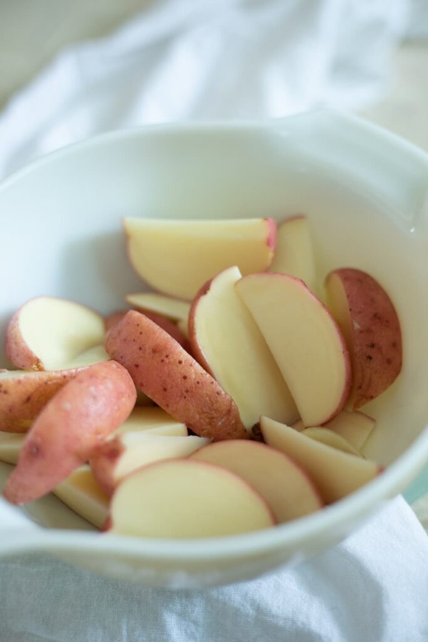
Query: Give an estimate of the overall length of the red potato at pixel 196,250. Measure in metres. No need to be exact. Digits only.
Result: 0.07
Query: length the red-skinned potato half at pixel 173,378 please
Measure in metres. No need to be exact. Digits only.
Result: 0.07
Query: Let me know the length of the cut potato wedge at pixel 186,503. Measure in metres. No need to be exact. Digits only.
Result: 0.06
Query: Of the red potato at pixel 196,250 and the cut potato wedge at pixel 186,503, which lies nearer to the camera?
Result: cut potato wedge
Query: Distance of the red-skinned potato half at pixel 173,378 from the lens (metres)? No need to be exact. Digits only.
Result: 0.44
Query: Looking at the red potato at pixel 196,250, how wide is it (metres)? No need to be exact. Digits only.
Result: 0.04
